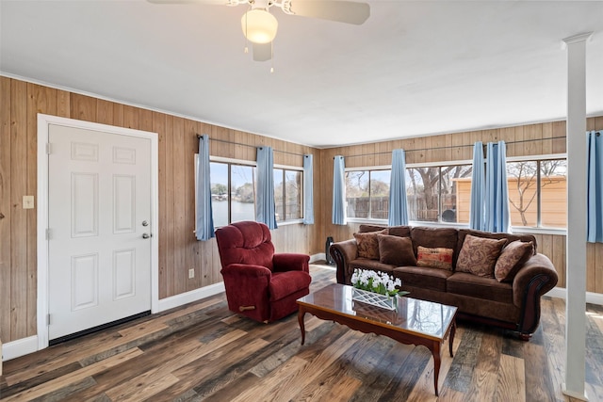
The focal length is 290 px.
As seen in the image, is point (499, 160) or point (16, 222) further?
point (499, 160)

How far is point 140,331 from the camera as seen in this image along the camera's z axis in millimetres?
3145

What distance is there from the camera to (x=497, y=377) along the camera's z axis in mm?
2299

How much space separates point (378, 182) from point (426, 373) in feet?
13.1

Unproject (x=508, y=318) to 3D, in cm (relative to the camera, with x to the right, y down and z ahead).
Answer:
(210, 120, 295)

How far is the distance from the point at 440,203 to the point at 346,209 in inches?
73.4

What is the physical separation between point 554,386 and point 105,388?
3.40m

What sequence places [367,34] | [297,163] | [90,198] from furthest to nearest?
[297,163], [90,198], [367,34]

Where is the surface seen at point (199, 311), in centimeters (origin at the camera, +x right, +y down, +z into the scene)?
(-130, 140, 369)

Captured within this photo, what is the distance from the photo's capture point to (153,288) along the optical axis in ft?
11.9

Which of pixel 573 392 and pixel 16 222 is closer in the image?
pixel 573 392

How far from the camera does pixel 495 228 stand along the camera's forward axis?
14.5 ft

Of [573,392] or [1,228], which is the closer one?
[573,392]

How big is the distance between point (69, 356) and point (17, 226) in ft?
4.22

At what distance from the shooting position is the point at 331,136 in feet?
17.4

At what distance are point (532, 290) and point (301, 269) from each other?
2.44m

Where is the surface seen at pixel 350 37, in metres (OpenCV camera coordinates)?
(0.35, -1.15, 2.03)

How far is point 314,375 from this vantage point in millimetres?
2361

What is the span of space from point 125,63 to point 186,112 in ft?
4.57

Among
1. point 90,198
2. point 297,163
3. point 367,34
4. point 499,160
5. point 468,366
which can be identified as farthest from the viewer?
point 297,163

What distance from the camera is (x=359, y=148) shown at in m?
6.04

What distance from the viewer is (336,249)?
420 centimetres

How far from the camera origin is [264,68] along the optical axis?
2.53m
